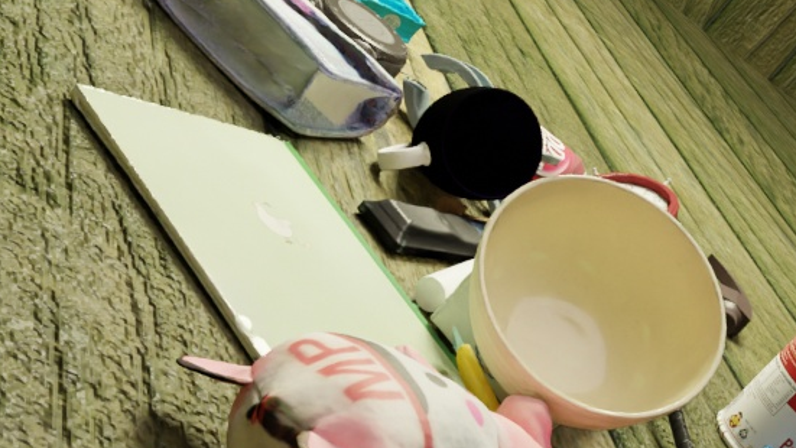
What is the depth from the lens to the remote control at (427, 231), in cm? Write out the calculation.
Opposite edges: (356, 215), (479, 241)
True size parallel to the image plane ≈ 8.9 cm
Size in pixels = √((479 - 356)² + (241 - 215)²) = 126 px
Focal length ≈ 1330 px
Depth = focal length × true size / size in pixels = 1330 × 8.9 / 126 = 93.9 cm
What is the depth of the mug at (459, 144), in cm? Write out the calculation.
Opposite edges: (380, 151), (543, 151)
True size parallel to the image plane ≈ 12.3 cm
Size in pixels = 543 - 380 = 163 px
Depth = focal length × true size / size in pixels = 1330 × 12.3 / 163 = 100.4 cm
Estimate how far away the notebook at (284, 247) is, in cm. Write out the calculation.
Opposite edges: (73, 90), (451, 373)
True size parallel to the image plane ≈ 27.0 cm
Size in pixels = √((451 - 73)² + (373 - 90)²) = 472 px
Depth = focal length × true size / size in pixels = 1330 × 27.0 / 472 = 76.1 cm
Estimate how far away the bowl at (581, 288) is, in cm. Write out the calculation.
Opposite edges: (467, 305), (723, 307)
True size parallel to the image plane ≈ 14.5 cm
Size in pixels = √((723 - 467)² + (307 - 305)²) = 256 px
Depth = focal length × true size / size in pixels = 1330 × 14.5 / 256 = 75.3 cm
